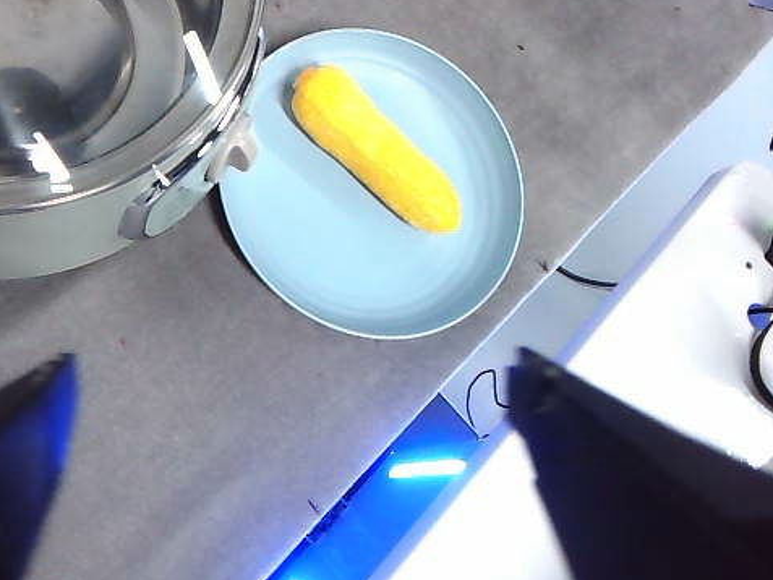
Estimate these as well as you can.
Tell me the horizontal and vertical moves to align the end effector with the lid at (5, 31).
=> left by 14.0 centimeters; up by 3.5 centimeters
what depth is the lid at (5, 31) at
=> about 35.8 centimeters
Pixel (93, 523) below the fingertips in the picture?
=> yes
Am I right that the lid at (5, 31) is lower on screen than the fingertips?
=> no
